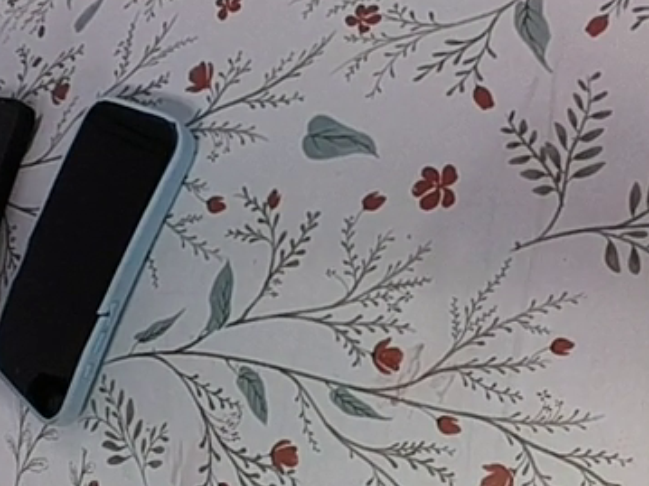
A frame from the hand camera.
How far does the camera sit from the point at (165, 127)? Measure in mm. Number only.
259
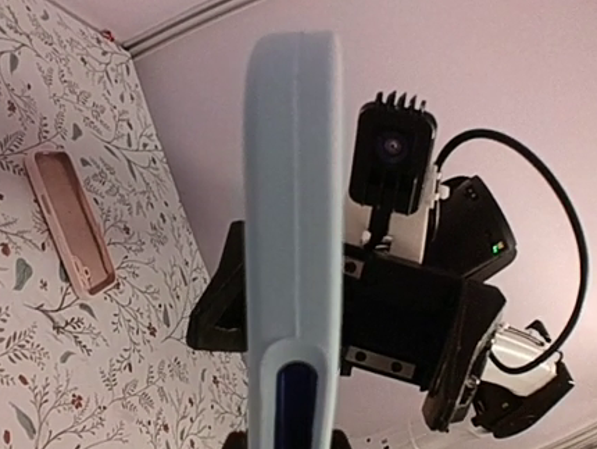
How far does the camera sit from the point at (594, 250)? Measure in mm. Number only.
771
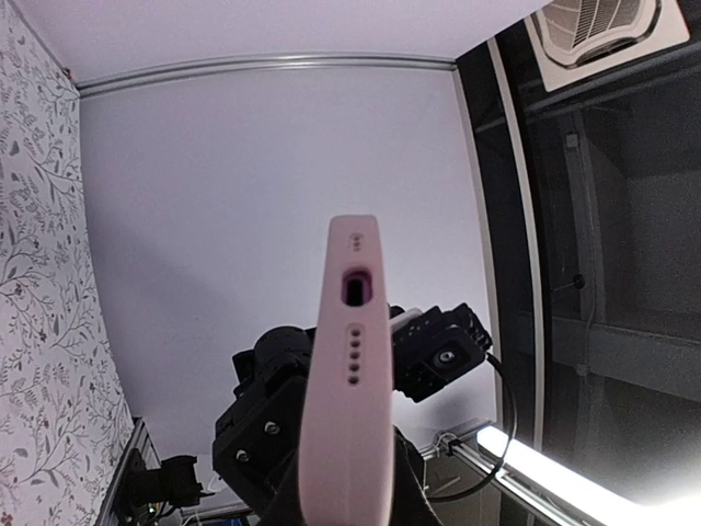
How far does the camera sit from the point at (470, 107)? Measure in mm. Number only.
2596
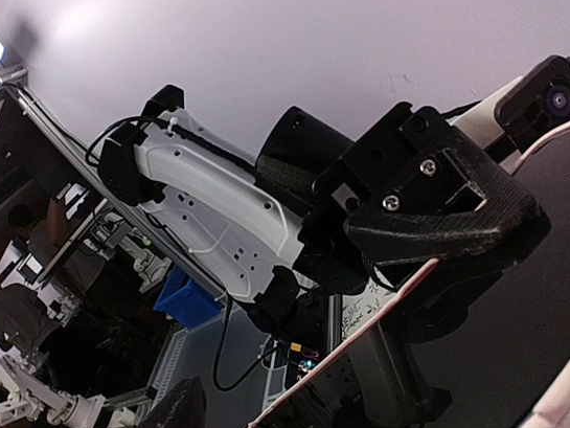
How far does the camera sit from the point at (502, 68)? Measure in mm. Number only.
493
